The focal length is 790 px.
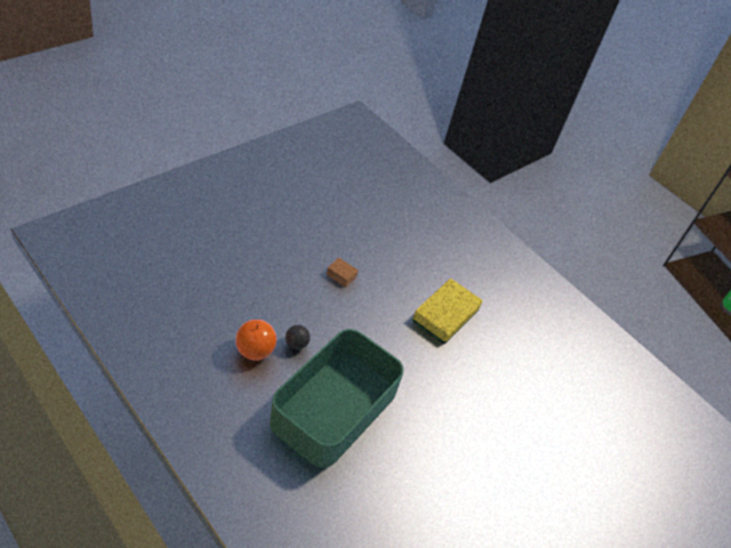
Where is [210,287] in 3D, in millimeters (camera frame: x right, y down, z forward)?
(-258, 22, 1303)

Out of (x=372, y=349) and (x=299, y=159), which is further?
(x=299, y=159)

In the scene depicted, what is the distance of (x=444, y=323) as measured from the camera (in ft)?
4.27

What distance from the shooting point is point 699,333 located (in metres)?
2.52

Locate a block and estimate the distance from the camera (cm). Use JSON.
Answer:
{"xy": [342, 272], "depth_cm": 135.0}

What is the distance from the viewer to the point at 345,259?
139.6 centimetres

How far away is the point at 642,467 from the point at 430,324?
38.6 cm

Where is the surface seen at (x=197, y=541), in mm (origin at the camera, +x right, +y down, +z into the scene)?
(-391, 622, 1810)

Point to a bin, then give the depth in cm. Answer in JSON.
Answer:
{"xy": [335, 397], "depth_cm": 119.8}

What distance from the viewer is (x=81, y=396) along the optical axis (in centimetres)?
200.3

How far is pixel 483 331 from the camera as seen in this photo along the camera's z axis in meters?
1.34

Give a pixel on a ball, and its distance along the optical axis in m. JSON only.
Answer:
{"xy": [297, 337], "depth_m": 1.221}

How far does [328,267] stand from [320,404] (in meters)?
0.27

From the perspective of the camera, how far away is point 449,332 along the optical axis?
4.232 ft

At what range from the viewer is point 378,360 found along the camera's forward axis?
48.06 inches

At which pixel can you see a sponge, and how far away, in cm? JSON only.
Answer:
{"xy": [447, 311], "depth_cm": 132.0}

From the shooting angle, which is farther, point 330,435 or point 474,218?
point 474,218

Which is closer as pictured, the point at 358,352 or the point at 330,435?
the point at 330,435

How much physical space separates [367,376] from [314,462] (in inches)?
6.99

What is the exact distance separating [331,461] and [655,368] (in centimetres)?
59.3

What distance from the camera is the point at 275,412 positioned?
3.628ft
